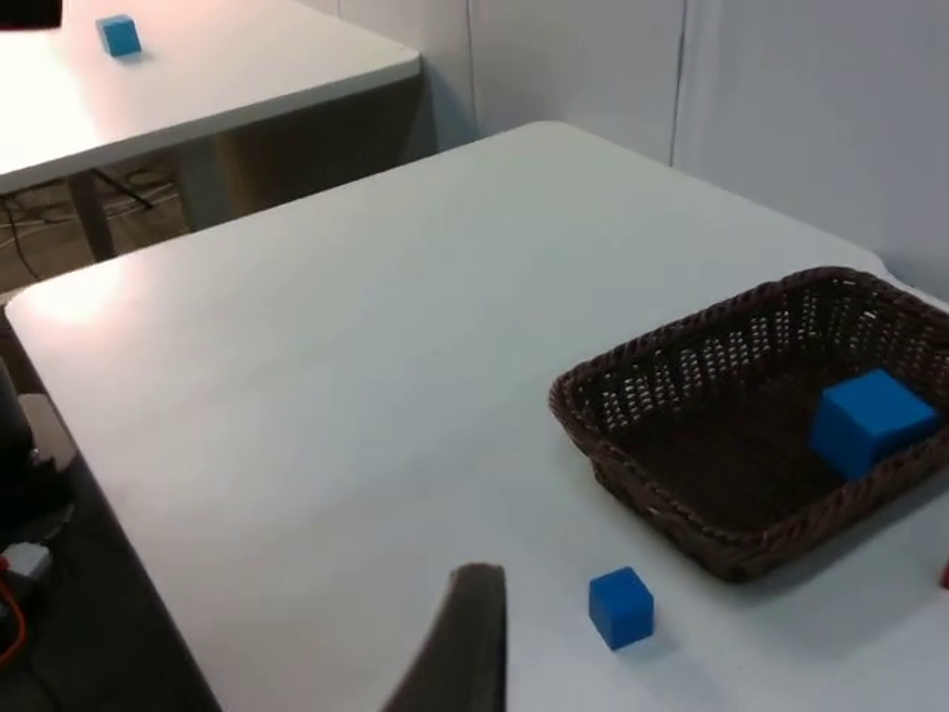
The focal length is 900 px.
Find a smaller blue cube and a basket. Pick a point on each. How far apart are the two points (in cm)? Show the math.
Smaller blue cube: pixel (622, 605), depth ≈ 51.0 cm
Basket: pixel (712, 430), depth ≈ 65.3 cm
Offset in the image plane ≈ 12.7 cm
Depth offset = 65.3 - 51.0 = 14.3 cm
Total distance = √(offset in the image plane² + depth offset²) = √(12.7² + 14.3²) = 19.1 cm
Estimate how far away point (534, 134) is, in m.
1.14
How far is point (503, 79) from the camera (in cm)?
122.6
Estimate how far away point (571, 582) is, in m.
0.56
